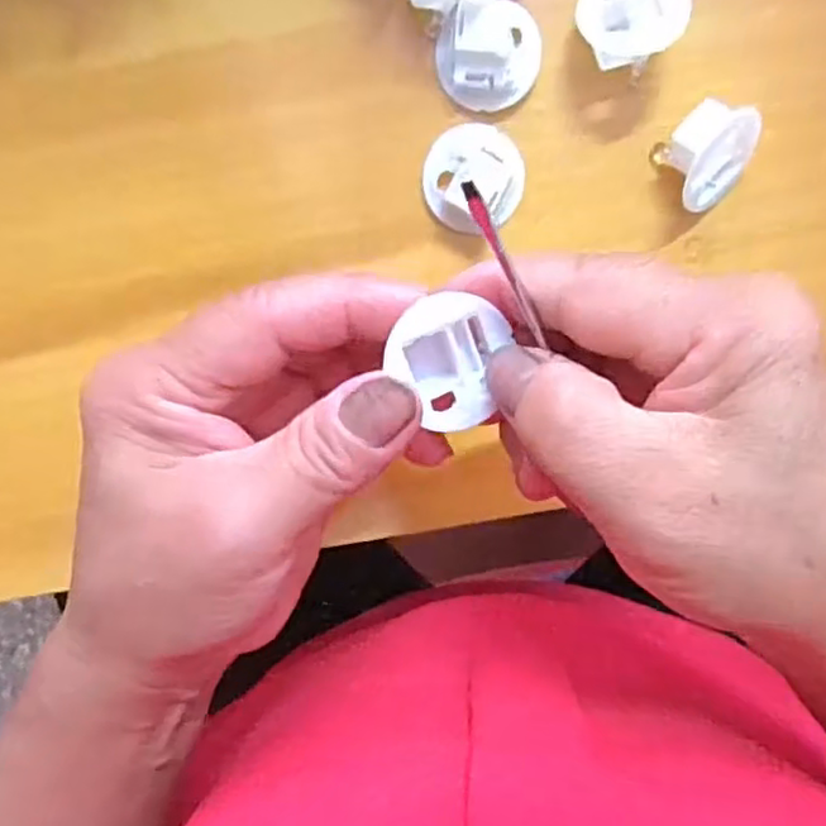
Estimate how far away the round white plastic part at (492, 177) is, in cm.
26.5
